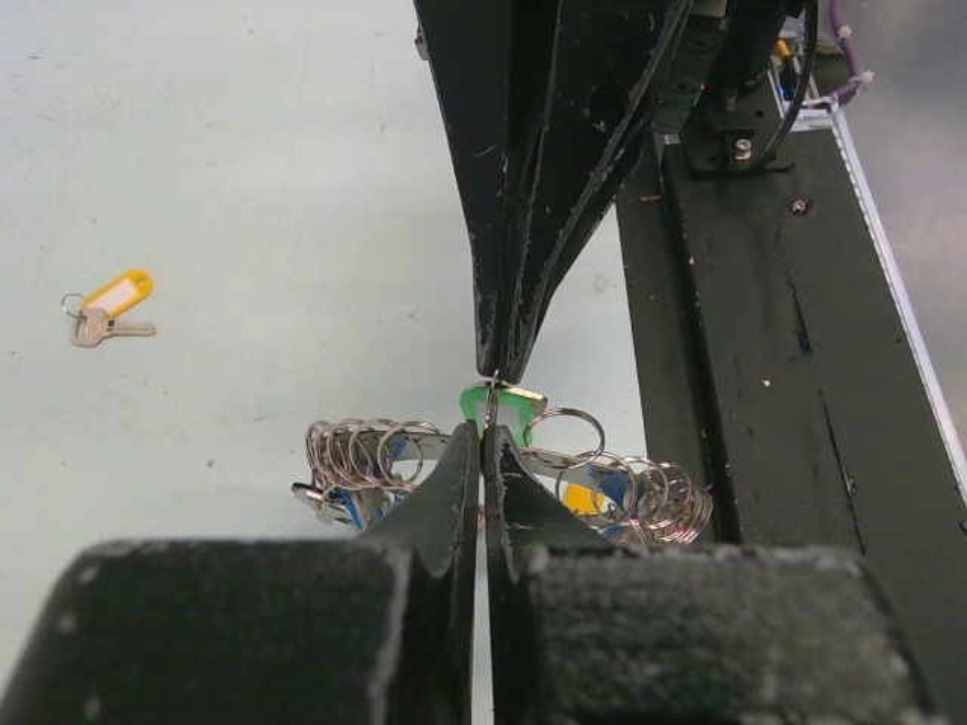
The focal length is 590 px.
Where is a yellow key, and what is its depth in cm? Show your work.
Pixel: (115, 298)
Opposite edges: (98, 309), (150, 275)
Span in the image = √((150 − 98)² + (309 − 275)²) = 62 px
Physical span ≈ 3.8 cm
Distance = focal length × physical span / span in the image = 590 × 3.8 / 62 = 36.2 cm
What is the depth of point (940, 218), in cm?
38.5
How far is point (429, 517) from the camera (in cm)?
8.8
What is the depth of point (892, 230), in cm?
38.2
